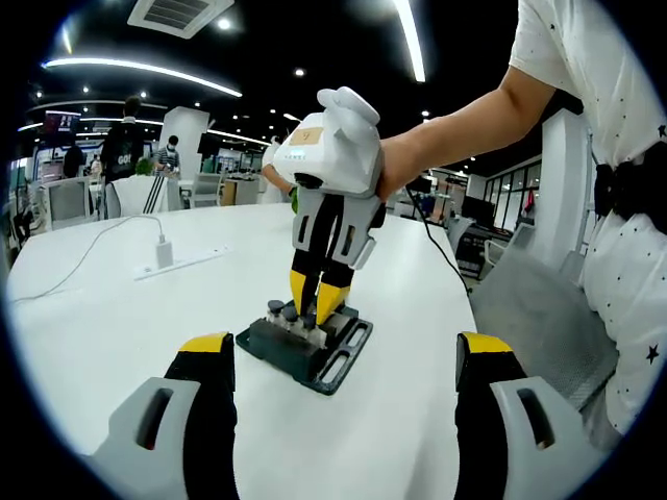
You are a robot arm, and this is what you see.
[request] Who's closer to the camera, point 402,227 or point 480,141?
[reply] Point 480,141 is nearer the lens.
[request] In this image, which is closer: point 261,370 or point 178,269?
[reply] Looks like point 261,370.
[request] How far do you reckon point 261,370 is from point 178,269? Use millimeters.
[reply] It comes to 308 mm.
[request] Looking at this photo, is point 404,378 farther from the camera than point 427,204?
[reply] No.
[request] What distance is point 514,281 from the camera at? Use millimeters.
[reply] Maybe 336 mm.
